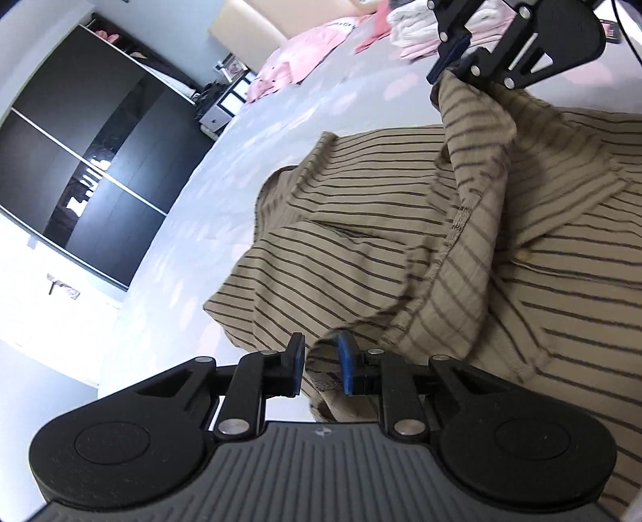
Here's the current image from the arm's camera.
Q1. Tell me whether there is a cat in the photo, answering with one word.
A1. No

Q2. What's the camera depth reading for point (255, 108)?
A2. 1152mm

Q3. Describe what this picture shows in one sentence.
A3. A black gripper is in front of a brown striped shirt lying on a bed with a pale patterned sheet, with another black gripper at the top right and a dark wardrobe in the background.

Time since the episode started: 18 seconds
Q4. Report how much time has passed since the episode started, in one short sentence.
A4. 18 seconds have passed since the episode started.

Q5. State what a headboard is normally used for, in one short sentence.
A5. It is used to support the back or pillows at the head of a bed.

